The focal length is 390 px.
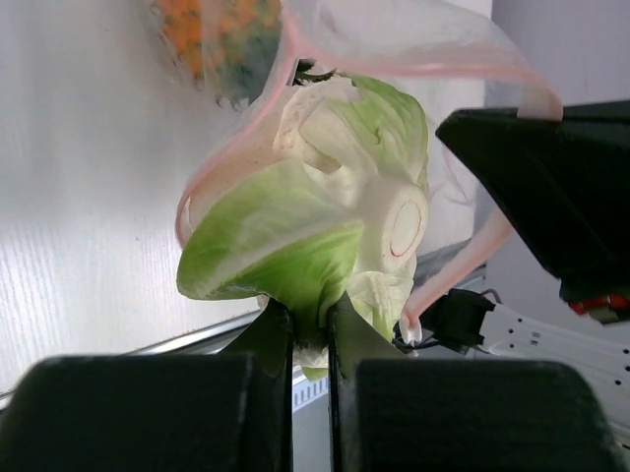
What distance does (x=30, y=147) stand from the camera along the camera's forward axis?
268 mm

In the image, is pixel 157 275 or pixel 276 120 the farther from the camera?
pixel 157 275

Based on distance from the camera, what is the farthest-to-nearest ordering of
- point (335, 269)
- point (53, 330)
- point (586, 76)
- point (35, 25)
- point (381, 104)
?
point (586, 76), point (53, 330), point (35, 25), point (381, 104), point (335, 269)

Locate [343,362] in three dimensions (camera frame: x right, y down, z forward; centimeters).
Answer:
(0.5, 2.3, 7.2)

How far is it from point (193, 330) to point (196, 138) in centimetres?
18.7

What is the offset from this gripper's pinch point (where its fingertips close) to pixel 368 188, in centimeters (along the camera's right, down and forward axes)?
(1.8, -3.4, -2.9)

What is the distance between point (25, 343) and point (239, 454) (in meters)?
0.337

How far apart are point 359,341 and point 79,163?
292 millimetres

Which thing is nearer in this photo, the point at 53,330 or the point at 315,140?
the point at 315,140

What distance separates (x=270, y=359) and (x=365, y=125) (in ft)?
0.273

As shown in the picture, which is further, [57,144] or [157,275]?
[157,275]

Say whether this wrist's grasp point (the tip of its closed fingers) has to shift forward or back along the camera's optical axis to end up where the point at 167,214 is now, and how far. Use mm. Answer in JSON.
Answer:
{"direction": "forward", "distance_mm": 195}

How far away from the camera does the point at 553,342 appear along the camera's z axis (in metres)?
0.473

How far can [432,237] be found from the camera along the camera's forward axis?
2.239ft

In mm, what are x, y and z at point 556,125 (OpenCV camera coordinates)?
(89, -43, 142)

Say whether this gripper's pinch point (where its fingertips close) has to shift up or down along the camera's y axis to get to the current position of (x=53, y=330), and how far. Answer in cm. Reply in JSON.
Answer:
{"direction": "down", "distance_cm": 5.4}

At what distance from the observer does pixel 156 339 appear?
1.171ft

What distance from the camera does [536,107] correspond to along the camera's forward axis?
14.5 cm

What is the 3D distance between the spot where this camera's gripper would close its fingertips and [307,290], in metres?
0.040

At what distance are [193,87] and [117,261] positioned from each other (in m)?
0.165

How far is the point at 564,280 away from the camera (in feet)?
0.530

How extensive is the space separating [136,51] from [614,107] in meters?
0.318

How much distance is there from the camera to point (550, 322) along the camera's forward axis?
2.521 feet

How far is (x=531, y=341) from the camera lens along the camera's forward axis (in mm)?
488

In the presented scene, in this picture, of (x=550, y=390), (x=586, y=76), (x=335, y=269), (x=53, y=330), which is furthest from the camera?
(x=586, y=76)

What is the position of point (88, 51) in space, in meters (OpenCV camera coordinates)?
(-0.170, -0.139, 0.282)

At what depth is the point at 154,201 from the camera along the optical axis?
334 millimetres
